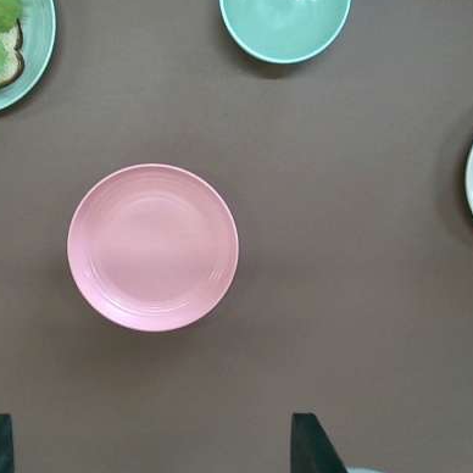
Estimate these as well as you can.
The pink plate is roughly twenty centimetres across.
